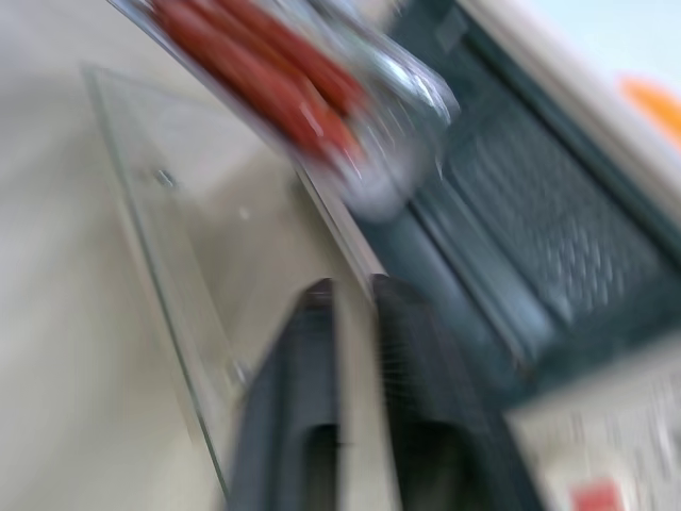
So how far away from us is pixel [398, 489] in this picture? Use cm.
6.5 centimeters.
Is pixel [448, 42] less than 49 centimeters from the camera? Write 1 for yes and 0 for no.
1
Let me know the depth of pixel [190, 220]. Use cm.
Roughly 27.8 centimeters.
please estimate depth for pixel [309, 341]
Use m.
Around 0.070 meters.
